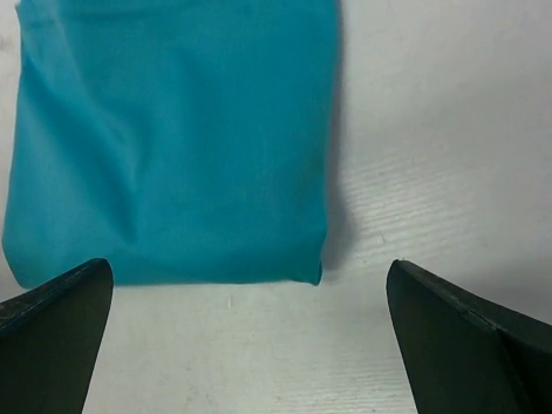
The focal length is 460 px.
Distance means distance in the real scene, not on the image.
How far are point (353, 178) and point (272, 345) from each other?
9.6 cm

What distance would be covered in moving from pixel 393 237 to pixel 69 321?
157 millimetres

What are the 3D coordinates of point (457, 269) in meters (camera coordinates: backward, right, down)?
(-0.214, 0.082, 0.028)

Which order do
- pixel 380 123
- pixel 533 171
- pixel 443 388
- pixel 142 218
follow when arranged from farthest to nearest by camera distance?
pixel 142 218 > pixel 380 123 > pixel 533 171 > pixel 443 388

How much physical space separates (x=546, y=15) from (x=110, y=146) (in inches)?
9.35

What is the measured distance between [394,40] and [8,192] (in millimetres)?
267

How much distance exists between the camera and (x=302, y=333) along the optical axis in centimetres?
23.8

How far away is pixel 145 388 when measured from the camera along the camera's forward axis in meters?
0.271

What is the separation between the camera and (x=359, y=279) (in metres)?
0.230

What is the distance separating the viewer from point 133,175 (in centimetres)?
26.9

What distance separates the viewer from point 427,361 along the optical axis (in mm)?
115

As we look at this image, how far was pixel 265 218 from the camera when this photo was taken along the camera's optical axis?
9.30 inches

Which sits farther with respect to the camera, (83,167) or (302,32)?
(83,167)

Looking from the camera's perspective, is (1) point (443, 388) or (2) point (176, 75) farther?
(2) point (176, 75)

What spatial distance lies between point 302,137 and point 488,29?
99 mm

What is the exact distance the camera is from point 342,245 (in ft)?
0.771

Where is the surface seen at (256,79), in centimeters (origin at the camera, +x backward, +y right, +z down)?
(-24.9, -1.1, -6.9)

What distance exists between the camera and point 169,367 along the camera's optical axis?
0.266 metres

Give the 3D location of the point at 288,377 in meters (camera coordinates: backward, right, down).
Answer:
(-0.239, 0.006, 0.088)

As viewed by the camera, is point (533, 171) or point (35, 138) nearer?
point (533, 171)

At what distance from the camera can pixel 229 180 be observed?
0.247 m

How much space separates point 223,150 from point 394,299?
139 millimetres

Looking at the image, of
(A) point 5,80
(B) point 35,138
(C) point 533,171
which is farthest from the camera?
(A) point 5,80
